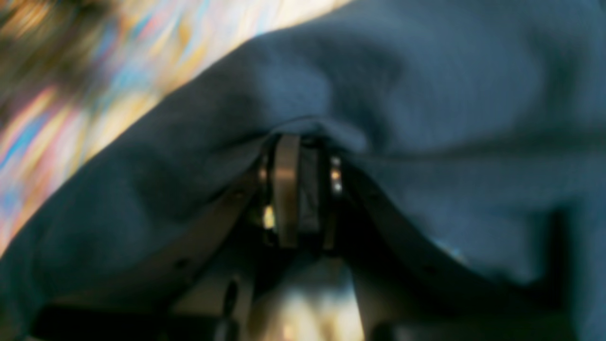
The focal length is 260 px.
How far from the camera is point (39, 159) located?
12.6cm

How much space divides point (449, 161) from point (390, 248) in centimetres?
6.8

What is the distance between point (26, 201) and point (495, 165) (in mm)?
217

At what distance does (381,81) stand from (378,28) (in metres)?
0.024

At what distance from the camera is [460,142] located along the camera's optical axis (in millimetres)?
111

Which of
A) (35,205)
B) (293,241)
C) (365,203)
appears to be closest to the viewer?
(365,203)

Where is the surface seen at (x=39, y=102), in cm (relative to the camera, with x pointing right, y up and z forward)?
(-13.3, 3.4, 12.9)

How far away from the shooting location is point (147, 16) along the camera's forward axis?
13.0 centimetres

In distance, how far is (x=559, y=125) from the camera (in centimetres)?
11.2

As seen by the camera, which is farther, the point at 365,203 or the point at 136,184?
the point at 136,184

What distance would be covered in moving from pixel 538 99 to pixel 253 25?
13.6cm

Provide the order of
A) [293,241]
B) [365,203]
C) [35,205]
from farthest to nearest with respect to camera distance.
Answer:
[35,205] → [293,241] → [365,203]

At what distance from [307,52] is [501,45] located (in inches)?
3.47

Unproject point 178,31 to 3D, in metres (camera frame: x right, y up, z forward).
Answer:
(-0.062, 0.069, 0.129)

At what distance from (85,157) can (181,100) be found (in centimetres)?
6.0

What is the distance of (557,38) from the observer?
0.377 ft

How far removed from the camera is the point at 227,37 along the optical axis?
0.128m

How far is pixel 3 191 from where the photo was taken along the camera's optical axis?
12.4cm

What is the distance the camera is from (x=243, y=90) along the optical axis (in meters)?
0.110

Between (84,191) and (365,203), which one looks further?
(84,191)

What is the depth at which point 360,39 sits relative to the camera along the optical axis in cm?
11.1

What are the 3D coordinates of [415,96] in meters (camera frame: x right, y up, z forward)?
(0.048, 0.032, 0.110)
